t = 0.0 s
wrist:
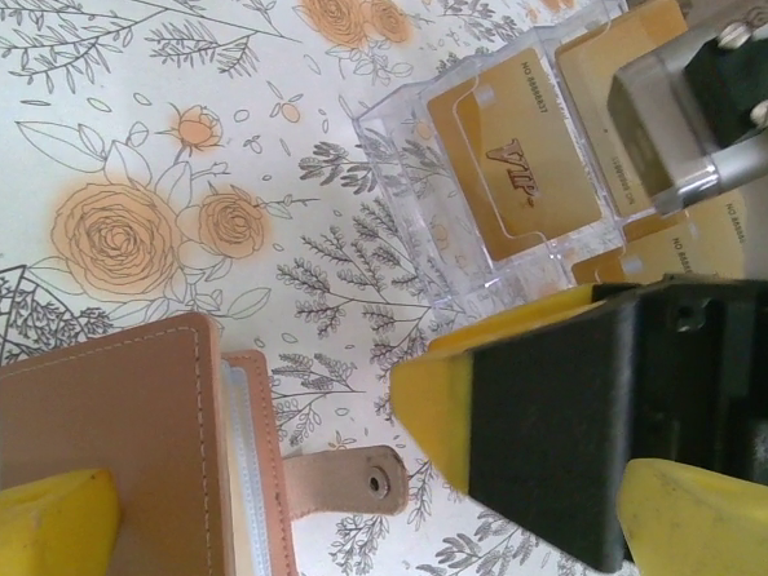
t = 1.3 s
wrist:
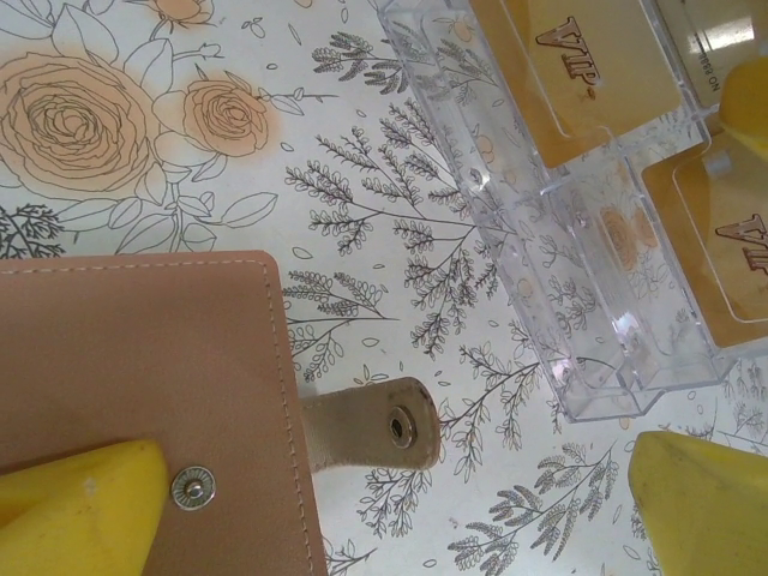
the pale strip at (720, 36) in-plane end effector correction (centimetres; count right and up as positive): (12.9, 8.2)
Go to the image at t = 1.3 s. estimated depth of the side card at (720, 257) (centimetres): 19.2
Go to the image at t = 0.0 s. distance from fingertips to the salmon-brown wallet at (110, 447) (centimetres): 5.2
